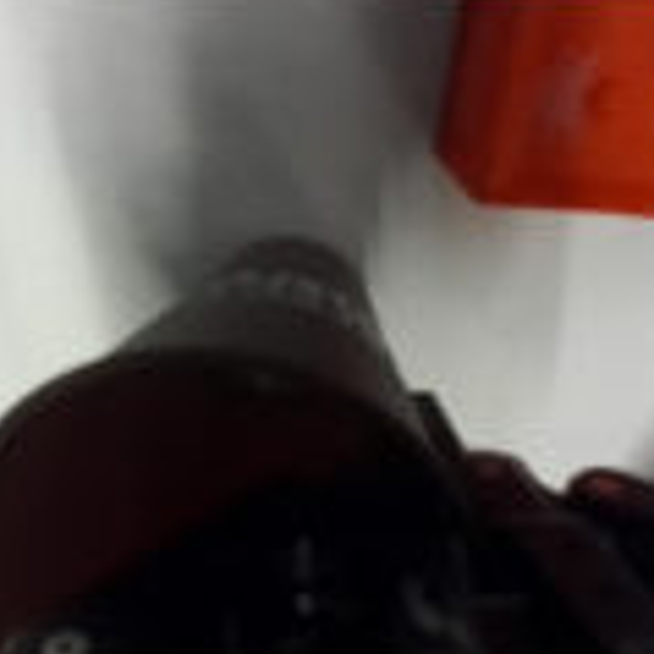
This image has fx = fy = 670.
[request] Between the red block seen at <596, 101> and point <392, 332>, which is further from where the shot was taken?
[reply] Point <392, 332>
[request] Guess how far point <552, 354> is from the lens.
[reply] 0.244 meters
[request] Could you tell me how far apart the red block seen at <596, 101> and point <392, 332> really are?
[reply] 0.103 meters
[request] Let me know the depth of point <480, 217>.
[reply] 0.222 meters
